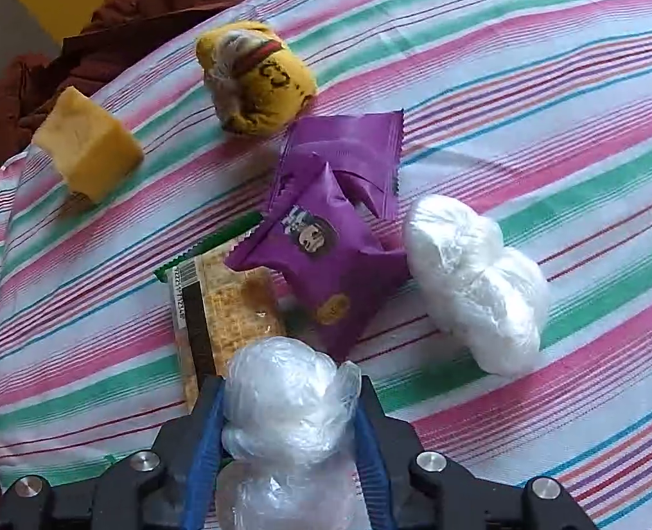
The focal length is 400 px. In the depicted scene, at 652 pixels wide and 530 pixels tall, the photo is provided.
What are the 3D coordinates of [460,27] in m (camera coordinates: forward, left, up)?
(0.206, -0.088, 0.148)

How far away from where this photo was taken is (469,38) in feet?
0.656

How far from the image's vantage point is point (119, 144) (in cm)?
22.6

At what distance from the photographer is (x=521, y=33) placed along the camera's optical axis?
0.626 feet

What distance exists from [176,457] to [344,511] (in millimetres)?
49

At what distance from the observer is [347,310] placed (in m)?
0.149

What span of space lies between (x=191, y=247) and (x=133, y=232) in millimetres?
51

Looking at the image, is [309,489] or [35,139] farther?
[35,139]

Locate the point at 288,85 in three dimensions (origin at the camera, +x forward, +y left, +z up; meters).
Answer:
(0.187, 0.017, 0.092)

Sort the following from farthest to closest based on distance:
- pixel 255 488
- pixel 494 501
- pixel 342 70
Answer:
pixel 342 70
pixel 255 488
pixel 494 501

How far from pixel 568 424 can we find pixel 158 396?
18.4 cm

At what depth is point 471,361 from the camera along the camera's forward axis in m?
0.142

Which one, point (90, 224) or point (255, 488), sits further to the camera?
point (90, 224)

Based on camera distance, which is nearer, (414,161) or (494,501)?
(494,501)

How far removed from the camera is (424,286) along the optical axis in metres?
0.126

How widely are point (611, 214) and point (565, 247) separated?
0.102 ft

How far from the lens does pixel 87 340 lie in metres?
0.204

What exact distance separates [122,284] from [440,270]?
18.0 cm

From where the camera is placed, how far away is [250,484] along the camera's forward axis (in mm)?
91

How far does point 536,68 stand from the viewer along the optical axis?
0.591ft

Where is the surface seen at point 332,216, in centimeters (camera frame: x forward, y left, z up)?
(14.5, -0.2, 1.8)

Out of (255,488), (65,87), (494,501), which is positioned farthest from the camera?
(65,87)

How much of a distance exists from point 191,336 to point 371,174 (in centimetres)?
10.2
